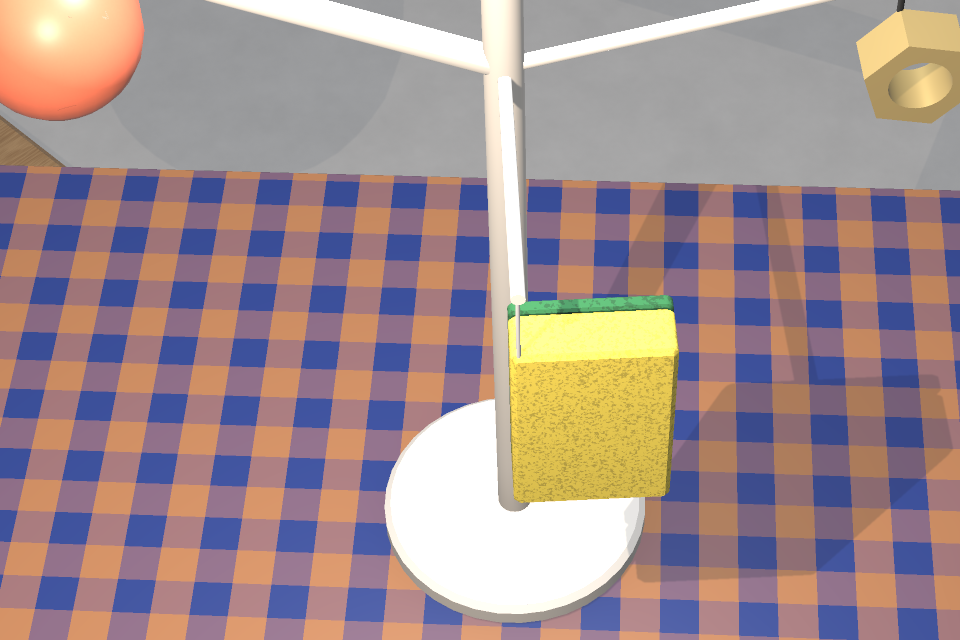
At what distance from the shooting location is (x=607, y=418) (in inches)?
33.36

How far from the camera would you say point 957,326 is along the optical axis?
1.17 metres

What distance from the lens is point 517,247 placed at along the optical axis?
0.80m

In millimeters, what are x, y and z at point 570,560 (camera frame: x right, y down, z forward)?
(43, 114, 1069)

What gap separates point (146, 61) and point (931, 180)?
0.91 meters

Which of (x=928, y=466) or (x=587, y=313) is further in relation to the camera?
(x=928, y=466)

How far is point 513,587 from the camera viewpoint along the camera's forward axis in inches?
41.77

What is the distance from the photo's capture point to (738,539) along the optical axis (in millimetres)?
1091

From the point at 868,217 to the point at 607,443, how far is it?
1.326ft

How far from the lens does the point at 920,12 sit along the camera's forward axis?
847 millimetres

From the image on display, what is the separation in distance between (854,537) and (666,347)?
0.31 metres

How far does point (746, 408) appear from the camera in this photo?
44.86 inches

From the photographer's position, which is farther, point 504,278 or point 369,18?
point 504,278

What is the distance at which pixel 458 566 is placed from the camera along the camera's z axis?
1.07 metres

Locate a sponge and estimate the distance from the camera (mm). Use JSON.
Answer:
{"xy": [592, 398], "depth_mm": 837}

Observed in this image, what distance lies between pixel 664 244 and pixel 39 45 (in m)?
0.48

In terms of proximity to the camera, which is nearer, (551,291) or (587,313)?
(587,313)

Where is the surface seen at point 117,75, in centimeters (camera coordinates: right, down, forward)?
(-13.3, -9.0, 83.1)
